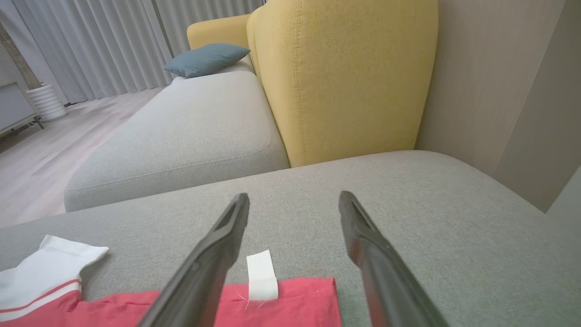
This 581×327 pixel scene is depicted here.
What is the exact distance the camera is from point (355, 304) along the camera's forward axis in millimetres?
193

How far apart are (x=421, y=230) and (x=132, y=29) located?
3921 mm

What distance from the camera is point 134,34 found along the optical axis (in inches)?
111.31

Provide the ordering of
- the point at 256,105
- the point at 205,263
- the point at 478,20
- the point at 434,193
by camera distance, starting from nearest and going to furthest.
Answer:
the point at 205,263 → the point at 434,193 → the point at 478,20 → the point at 256,105

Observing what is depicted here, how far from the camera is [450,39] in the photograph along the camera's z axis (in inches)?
16.26

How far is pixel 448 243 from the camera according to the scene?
9.19 inches

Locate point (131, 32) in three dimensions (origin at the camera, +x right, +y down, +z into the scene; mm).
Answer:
(-2074, -1932, 2809)

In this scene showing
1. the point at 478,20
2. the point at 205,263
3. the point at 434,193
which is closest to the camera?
the point at 205,263

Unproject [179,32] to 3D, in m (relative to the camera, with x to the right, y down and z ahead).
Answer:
(-1.498, -2.003, 2.934)

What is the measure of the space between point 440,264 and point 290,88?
0.378m

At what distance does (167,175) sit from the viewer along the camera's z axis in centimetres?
51.9

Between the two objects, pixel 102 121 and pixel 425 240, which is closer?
pixel 425 240

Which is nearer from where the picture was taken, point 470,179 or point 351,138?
point 470,179

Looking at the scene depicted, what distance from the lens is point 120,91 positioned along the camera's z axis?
314.1 centimetres

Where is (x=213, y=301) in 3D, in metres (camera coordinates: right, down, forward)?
(-0.024, 0.037, 0.069)

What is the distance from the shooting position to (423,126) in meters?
0.518

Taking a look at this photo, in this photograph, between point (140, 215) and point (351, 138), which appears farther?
point (351, 138)

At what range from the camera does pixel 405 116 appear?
0.480 metres

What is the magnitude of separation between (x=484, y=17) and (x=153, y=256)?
0.598 metres

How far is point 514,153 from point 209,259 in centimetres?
50.9

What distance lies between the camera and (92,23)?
8.749 ft

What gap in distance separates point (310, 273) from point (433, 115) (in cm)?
46.4

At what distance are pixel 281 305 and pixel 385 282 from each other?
149mm
